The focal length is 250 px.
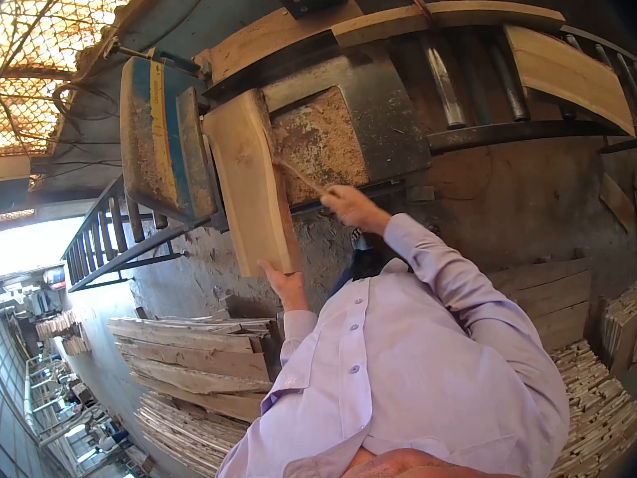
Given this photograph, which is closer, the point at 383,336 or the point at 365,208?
the point at 383,336

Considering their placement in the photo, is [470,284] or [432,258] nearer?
[470,284]

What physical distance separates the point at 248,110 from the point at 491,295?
71.4 cm

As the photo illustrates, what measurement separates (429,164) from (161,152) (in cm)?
63.5

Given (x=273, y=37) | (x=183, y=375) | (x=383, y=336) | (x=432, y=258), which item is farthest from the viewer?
(x=183, y=375)

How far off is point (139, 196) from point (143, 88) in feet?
0.987

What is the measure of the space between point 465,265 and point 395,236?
14.5 centimetres

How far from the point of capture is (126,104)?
1.310ft

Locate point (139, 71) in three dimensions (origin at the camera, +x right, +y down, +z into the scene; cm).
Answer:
(-45.6, -45.3, 42.5)

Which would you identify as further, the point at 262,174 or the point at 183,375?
the point at 183,375

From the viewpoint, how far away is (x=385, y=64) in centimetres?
51.2

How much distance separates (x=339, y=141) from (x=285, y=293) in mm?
403

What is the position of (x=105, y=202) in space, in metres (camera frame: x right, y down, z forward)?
(-1.242, -0.233, 1.074)

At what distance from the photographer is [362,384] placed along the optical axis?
0.223 m

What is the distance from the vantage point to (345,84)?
558mm

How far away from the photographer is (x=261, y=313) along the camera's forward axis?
1825 mm

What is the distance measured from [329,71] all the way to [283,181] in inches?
13.02

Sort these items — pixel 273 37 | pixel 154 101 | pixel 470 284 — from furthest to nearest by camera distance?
pixel 273 37
pixel 154 101
pixel 470 284

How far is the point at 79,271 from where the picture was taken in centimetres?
142.1

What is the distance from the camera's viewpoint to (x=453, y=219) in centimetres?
137.4

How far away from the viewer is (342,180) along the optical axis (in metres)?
0.621

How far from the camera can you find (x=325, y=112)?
59.9 cm

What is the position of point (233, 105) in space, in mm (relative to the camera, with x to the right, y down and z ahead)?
(-247, -403, 645)
